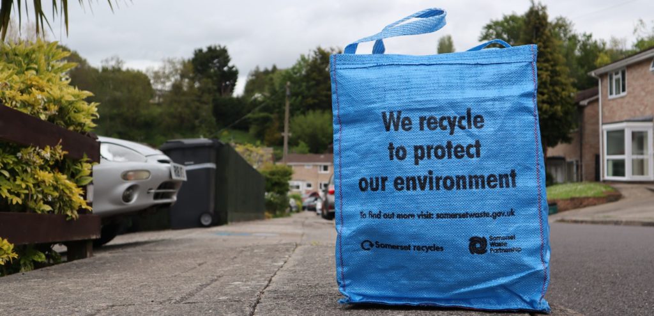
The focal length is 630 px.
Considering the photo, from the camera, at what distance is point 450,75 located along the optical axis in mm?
2688

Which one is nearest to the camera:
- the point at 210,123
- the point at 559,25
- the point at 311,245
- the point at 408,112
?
the point at 408,112

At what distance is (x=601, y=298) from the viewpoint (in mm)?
4086

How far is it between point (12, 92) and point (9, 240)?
104 cm

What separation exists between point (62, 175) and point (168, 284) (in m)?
1.77

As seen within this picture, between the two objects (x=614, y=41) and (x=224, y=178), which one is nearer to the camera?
(x=224, y=178)

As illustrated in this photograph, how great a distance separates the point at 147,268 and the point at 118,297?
1394mm

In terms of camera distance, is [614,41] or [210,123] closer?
[614,41]

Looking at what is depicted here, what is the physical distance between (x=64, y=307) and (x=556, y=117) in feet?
104

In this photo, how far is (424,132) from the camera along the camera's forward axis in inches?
104

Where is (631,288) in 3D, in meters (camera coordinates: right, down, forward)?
(2.12, 0.91, 4.39)

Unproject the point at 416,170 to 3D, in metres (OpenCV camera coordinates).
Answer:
(0.37, 0.05, 2.64)

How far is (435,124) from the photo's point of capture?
2.65 m

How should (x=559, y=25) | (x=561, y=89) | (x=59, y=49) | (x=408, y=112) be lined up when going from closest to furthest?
(x=408, y=112) → (x=59, y=49) → (x=561, y=89) → (x=559, y=25)

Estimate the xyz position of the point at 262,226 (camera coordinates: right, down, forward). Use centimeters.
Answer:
(-133, 140, 1298)

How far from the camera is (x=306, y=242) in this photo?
683 centimetres

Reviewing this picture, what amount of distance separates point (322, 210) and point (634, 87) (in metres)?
14.1

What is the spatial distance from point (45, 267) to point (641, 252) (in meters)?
5.90

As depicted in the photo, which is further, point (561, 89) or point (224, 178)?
point (561, 89)

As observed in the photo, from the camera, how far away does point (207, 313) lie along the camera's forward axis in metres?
2.61

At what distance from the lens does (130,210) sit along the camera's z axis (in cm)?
733

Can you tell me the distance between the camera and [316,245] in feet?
20.8

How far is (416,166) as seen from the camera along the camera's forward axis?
8.66ft
